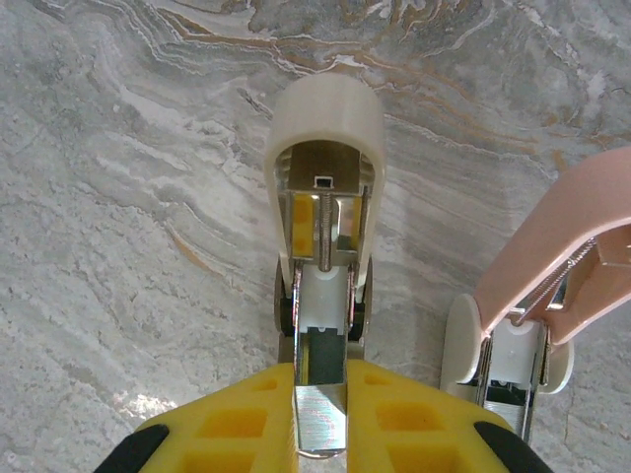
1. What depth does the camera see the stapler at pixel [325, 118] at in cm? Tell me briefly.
6.4cm or so.
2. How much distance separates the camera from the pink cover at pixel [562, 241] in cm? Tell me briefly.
Around 7.1cm.
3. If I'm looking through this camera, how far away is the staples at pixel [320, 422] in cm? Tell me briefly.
Its depth is about 10.3cm.
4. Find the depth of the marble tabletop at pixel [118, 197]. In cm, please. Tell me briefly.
That's 13.5cm.
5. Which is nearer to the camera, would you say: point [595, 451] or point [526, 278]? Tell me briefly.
Looks like point [526, 278].
